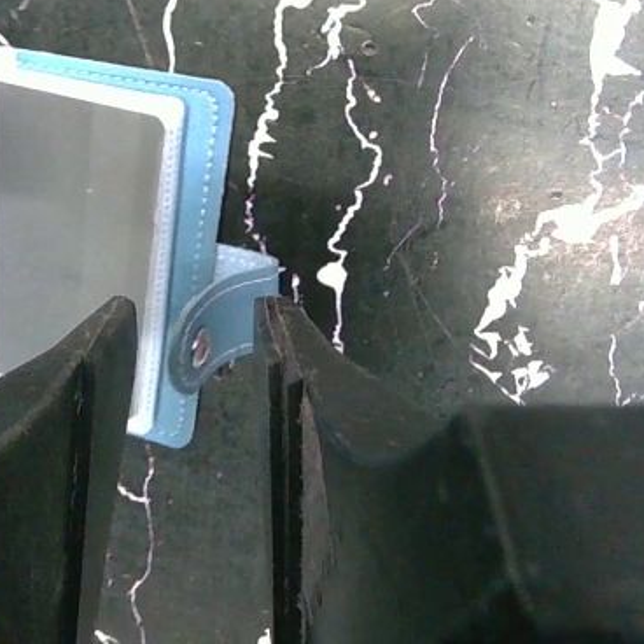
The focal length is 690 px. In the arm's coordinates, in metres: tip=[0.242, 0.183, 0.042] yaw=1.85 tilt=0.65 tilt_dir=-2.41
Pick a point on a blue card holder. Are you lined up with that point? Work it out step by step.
Blue card holder: at (98, 184)
Going straight down, the gripper lands at: (227, 268)
Gap right in the picture ≈ -0.033 m
Gap up in the picture ≈ 0.021 m
Picture right, in the arm's axes = (cos(yaw), sin(yaw)) = (cos(1.85), sin(1.85)) = (-0.276, 0.961)
Picture up, in the arm's axes = (-sin(yaw), cos(yaw)) = (-0.961, -0.276)
Move = gap right × picture right + gap up × picture up = -0.033 × (-0.276, 0.961) + 0.021 × (-0.961, -0.276) = (-0.011, -0.038) m
New position = tip + move = (0.242, 0.183) + (-0.011, -0.038) = (0.231, 0.145) m
Length of the move = √((-0.011)² + (-0.038)²) = 0.040 m
Lined up (within 0.02 m)? 0.040 ≥ 0.02, so no
